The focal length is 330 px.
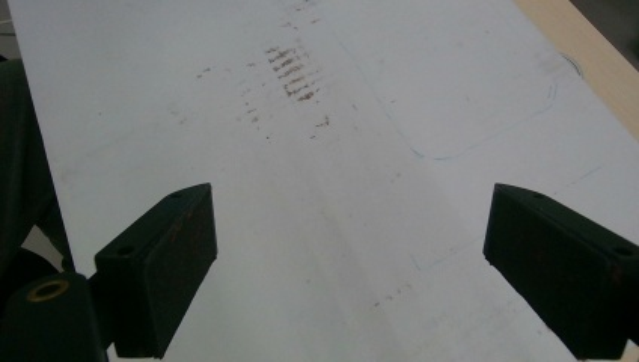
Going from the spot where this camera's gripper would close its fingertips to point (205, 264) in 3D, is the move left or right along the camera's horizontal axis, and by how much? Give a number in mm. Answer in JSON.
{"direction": "left", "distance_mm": 40}

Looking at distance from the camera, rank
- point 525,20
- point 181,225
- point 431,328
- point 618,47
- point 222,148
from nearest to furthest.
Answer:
point 181,225 < point 431,328 < point 222,148 < point 525,20 < point 618,47

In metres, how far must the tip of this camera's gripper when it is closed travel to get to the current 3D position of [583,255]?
0.07

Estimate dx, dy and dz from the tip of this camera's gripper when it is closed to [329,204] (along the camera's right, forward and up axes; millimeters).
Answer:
(0, 174, -14)

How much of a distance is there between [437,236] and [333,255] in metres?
0.09

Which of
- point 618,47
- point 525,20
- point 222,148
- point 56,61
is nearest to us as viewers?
point 222,148

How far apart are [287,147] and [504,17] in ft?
0.94

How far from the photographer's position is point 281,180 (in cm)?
29.3

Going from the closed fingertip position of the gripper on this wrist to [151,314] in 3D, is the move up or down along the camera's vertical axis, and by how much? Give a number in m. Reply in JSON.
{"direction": "down", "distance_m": 0.020}

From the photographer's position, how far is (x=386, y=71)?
1.093 ft

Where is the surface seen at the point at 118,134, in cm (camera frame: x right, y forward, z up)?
(-18.7, 30.4, 4.2)

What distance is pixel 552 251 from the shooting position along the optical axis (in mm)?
74

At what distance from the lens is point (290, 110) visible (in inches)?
12.41

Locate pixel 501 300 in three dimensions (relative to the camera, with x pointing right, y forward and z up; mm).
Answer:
(148, 264, -98)

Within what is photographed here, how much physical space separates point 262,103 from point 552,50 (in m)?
0.31

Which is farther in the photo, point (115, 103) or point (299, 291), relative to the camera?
point (115, 103)

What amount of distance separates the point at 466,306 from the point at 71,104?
401 mm

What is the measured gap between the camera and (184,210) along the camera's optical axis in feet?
0.26

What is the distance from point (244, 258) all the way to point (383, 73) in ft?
0.73

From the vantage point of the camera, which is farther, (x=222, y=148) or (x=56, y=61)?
(x=56, y=61)

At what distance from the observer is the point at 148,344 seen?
66 millimetres

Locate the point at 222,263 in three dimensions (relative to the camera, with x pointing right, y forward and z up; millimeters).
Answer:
(-79, 268, -68)

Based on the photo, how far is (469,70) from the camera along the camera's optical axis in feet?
1.10

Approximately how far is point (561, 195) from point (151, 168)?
0.37 metres

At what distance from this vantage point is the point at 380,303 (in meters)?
0.26

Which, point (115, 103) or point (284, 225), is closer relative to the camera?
point (284, 225)

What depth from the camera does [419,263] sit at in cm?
27.2
